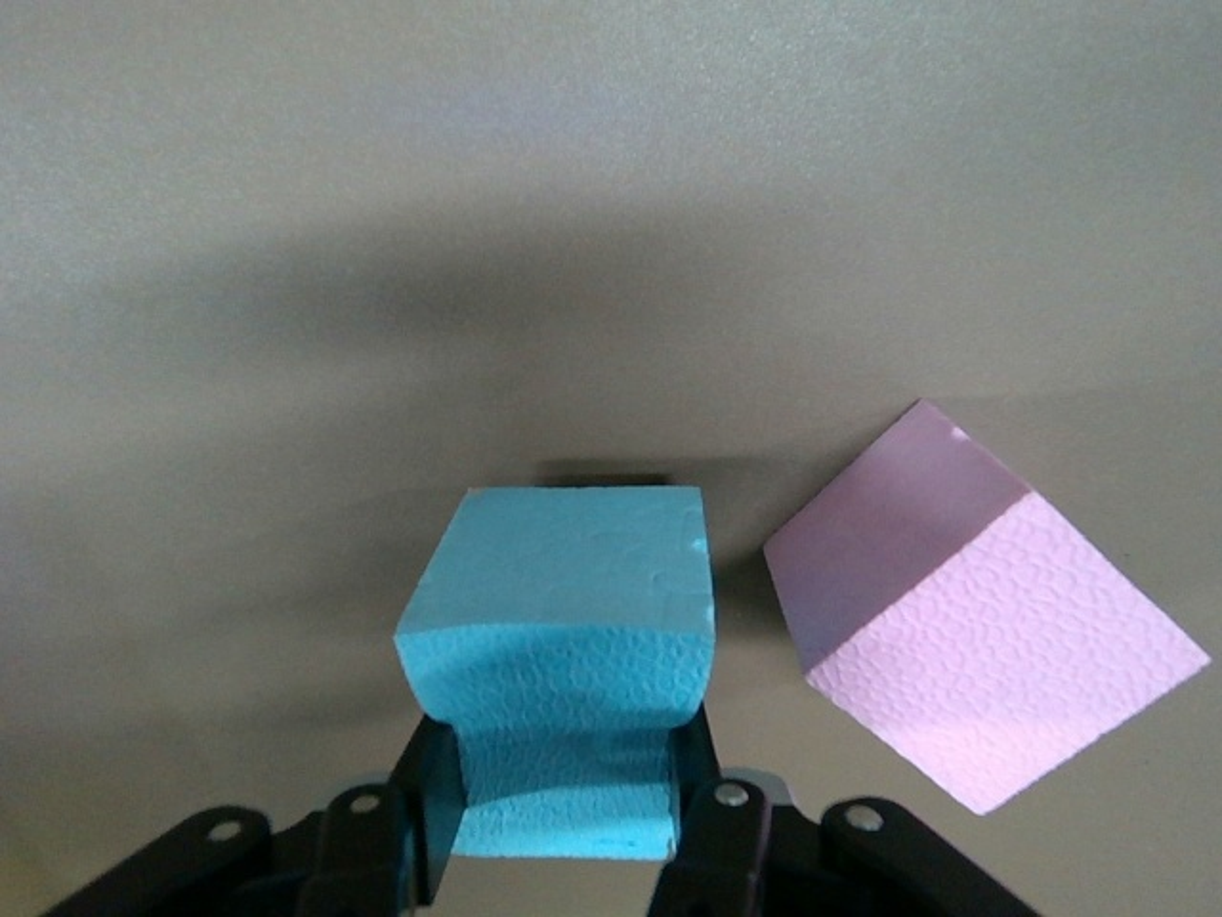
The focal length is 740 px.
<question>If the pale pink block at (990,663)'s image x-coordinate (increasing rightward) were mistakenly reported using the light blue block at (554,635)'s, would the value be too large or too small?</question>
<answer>too small</answer>
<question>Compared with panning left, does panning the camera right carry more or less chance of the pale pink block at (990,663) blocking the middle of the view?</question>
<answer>more</answer>
